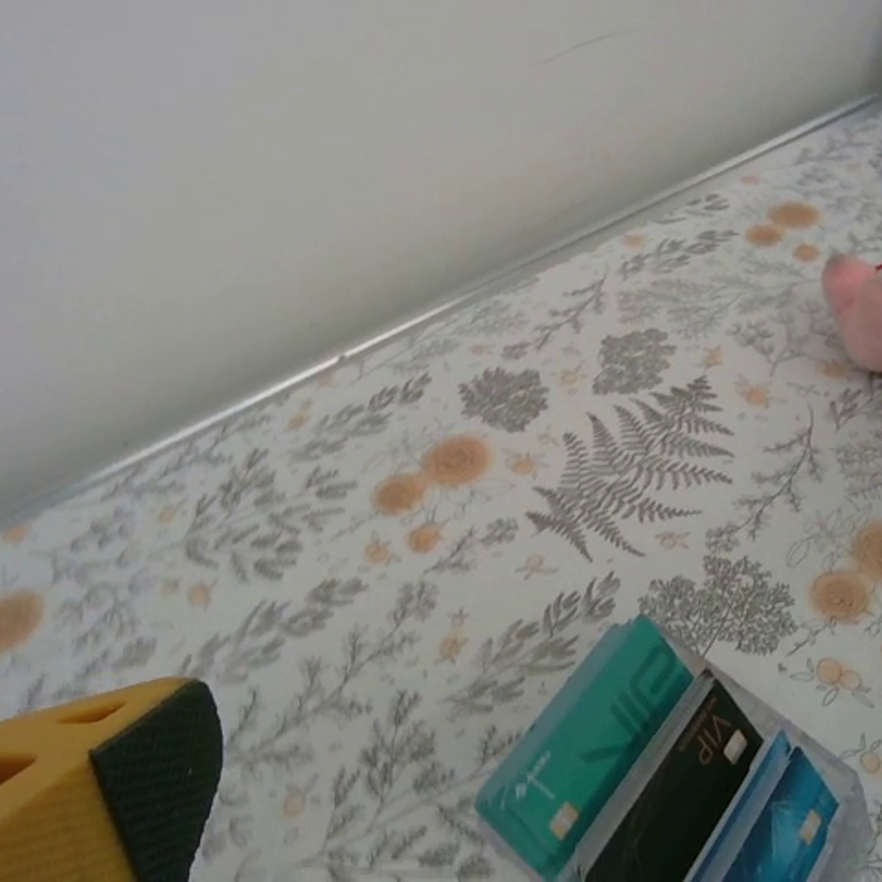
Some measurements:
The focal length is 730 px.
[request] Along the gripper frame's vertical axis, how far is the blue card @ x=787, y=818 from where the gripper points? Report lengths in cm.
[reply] For the arm to point straight at the blue card @ x=787, y=818, its up/down shift in the tool frame is 16.7 centimeters down.
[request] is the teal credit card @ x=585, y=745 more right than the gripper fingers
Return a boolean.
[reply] True
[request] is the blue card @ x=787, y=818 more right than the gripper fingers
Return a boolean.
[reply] True
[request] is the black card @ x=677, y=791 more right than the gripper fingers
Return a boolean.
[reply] True
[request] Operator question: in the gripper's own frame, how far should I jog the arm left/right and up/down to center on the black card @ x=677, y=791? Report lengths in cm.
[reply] It's 4.3 centimeters to the right and 15.5 centimeters down in the gripper's frame.
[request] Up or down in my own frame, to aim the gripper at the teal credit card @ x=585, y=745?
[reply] You'd move down.
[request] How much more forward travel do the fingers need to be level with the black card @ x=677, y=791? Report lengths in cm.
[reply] Estimated 11.3 centimeters.
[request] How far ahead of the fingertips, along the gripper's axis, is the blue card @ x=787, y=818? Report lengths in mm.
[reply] Approximately 110 millimeters.
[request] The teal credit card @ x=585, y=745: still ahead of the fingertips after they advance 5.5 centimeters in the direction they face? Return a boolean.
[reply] True
